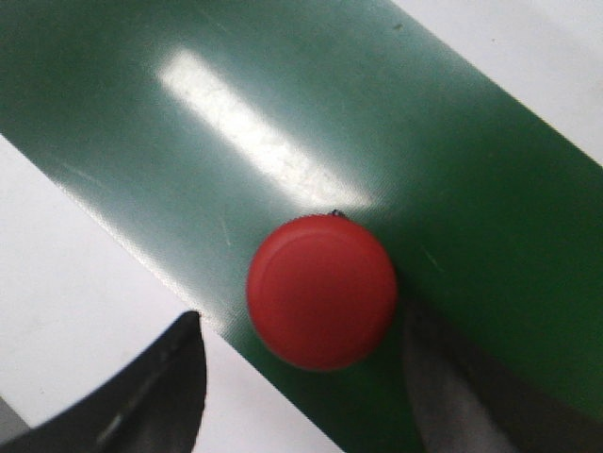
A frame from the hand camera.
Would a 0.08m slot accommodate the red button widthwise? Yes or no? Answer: Yes.
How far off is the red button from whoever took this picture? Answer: About 0.128m.
